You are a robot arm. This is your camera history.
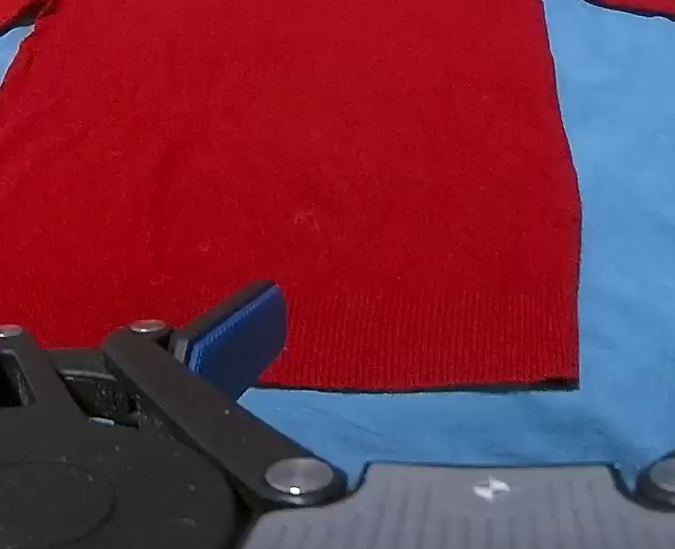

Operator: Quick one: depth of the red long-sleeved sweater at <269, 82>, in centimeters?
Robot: approximately 47.4 cm
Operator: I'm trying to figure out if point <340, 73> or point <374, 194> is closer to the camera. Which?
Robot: point <374, 194>
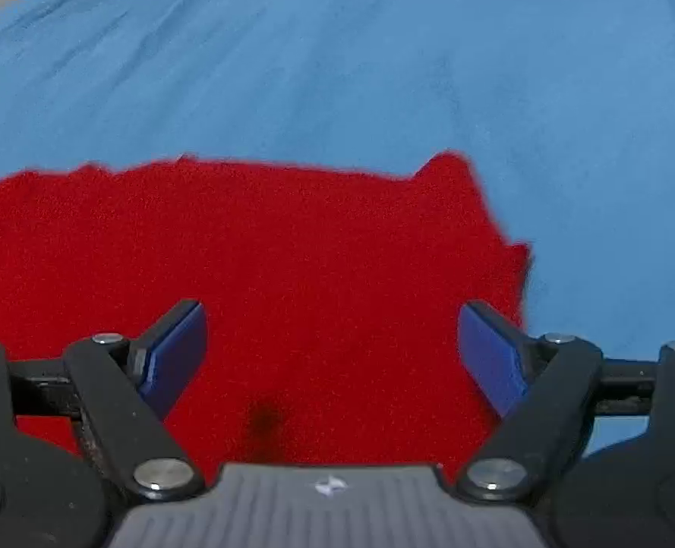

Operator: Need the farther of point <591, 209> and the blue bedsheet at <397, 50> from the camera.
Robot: the blue bedsheet at <397, 50>
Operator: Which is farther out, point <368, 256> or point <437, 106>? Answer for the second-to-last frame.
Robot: point <437, 106>
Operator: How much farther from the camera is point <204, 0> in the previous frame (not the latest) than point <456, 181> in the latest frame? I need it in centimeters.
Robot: 26.2 cm
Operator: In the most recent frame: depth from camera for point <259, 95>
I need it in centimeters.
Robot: approximately 43.8 cm
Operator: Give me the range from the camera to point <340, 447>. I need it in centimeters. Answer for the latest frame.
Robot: approximately 18.4 cm
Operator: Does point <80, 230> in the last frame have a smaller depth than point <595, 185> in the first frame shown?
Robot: yes
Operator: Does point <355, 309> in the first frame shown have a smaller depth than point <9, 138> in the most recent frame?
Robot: yes
